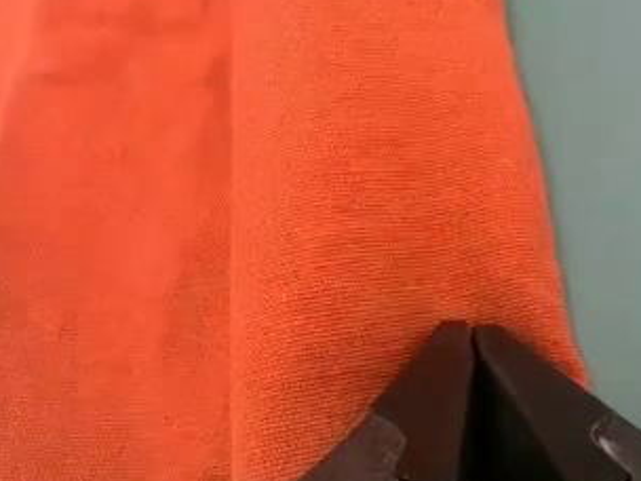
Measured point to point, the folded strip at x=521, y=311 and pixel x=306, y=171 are 4.5 centimeters apart.
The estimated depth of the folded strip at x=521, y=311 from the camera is 11.1 centimeters.
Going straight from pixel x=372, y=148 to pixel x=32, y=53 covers 8.3 centimeters.
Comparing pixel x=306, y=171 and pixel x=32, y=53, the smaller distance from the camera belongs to pixel x=306, y=171.
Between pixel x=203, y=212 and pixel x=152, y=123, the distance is 2.4 centimeters.
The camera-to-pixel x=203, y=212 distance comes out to 13.9 centimeters.
